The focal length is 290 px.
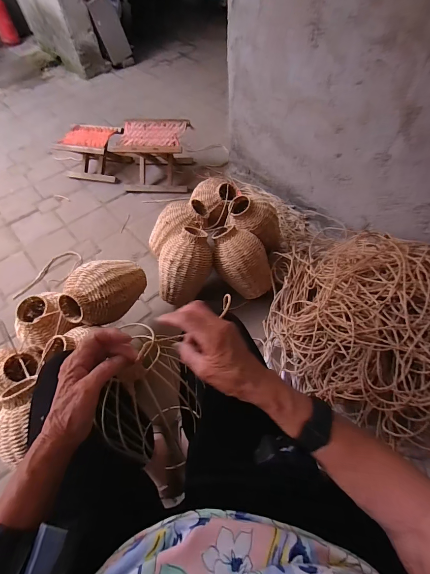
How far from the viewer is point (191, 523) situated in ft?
0.86

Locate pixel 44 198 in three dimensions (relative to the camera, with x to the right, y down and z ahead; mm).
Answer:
(-890, -462, 1492)

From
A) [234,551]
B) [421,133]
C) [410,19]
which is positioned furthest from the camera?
[421,133]

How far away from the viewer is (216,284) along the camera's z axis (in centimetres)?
106.2

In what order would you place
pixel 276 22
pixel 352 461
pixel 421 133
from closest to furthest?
pixel 352 461 < pixel 421 133 < pixel 276 22

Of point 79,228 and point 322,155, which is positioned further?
point 79,228

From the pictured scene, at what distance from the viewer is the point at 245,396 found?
32.3cm

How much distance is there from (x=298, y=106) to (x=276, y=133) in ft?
0.47

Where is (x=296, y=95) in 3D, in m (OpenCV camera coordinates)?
(0.288, -0.672, 1.008)

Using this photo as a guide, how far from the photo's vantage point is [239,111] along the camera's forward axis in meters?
1.28

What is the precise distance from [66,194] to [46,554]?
1.58 metres

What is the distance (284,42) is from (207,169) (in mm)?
711

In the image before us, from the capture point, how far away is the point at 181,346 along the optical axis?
1.173 feet

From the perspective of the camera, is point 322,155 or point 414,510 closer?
point 414,510

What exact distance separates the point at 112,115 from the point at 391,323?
2.17m

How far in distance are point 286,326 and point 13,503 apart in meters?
0.77

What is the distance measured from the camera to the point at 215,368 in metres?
0.32

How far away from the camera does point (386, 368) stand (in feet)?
2.53

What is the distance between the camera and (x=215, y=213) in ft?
3.53

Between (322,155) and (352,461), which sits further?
(322,155)

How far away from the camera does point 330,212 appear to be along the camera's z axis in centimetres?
121.3

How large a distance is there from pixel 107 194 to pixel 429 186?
1368 millimetres

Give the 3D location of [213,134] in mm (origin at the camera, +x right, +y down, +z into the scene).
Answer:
(-11, -945, 1779)
